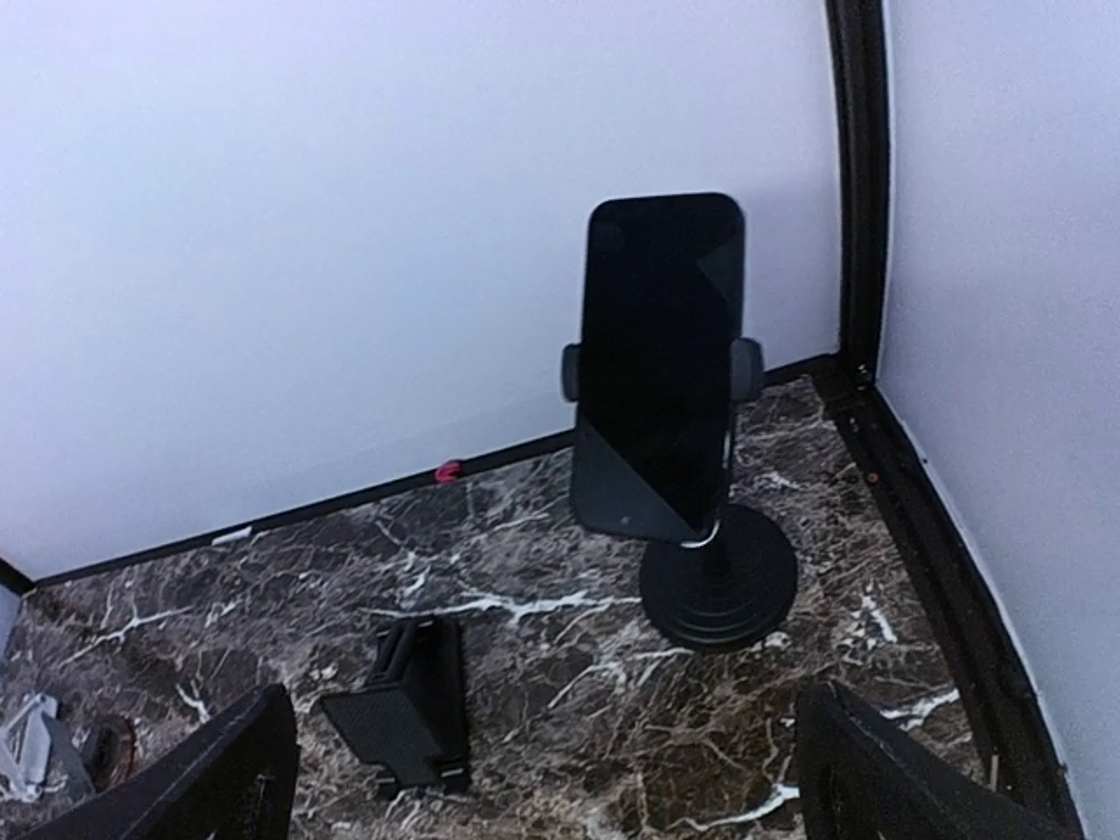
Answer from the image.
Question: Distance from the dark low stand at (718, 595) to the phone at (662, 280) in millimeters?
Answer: 231

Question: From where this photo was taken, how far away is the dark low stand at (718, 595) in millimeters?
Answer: 375

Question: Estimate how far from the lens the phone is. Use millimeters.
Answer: 238

